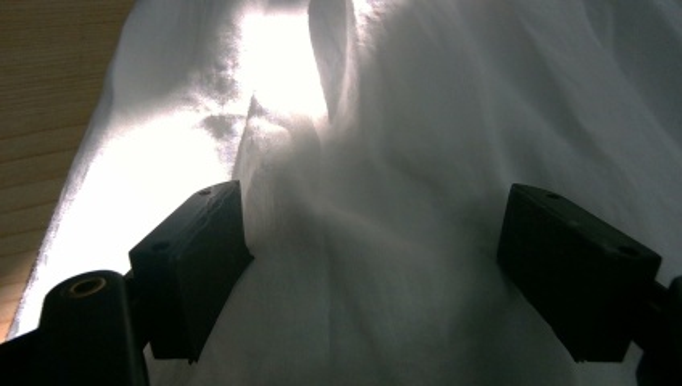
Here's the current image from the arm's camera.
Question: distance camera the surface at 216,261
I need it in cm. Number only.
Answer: 7.9

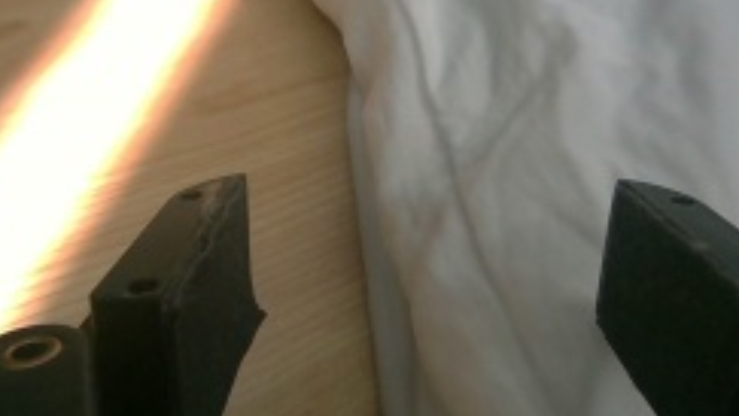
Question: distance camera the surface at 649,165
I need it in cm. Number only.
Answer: 16.6

